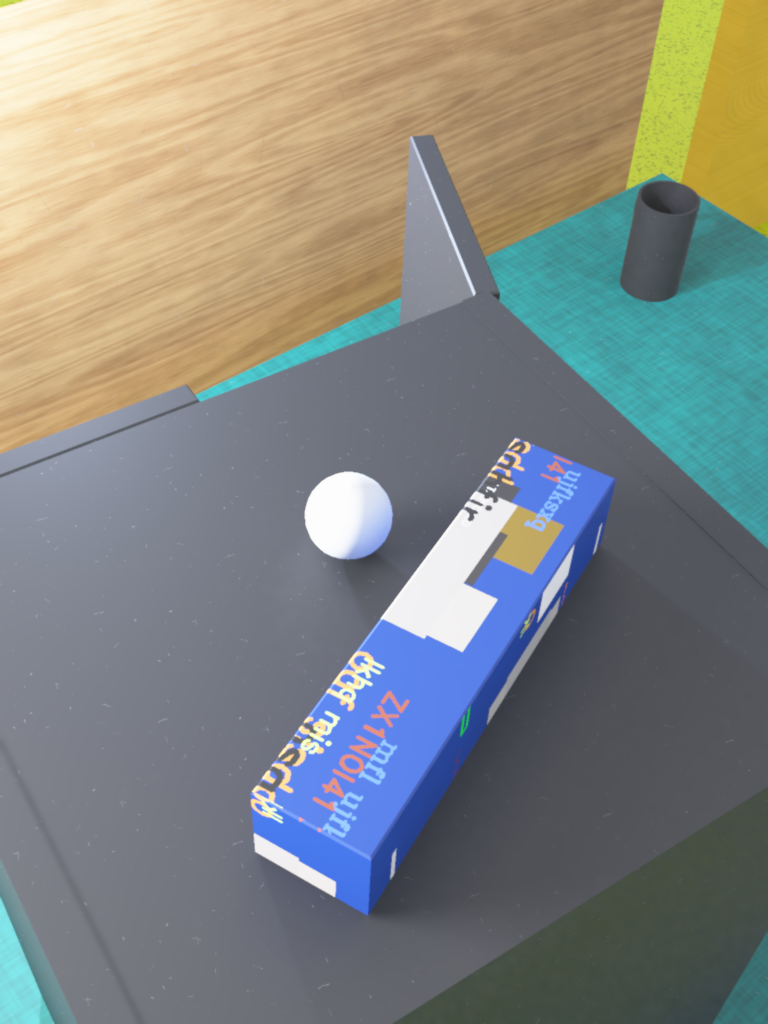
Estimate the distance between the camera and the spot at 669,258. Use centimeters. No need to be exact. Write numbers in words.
one hundred thirty-nine centimetres

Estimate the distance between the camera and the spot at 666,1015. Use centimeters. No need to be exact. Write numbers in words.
sixty-four centimetres

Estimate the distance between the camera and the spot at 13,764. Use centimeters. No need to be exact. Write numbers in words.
forty-six centimetres

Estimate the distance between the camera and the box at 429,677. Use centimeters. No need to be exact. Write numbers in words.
forty-four centimetres

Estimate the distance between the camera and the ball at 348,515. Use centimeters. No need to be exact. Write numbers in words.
fifty centimetres

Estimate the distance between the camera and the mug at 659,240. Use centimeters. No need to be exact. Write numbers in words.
one hundred thirty-seven centimetres

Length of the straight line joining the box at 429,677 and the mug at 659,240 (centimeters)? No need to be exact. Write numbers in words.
one hundred four centimetres

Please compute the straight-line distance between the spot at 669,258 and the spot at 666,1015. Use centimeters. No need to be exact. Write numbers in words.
ninety-four centimetres

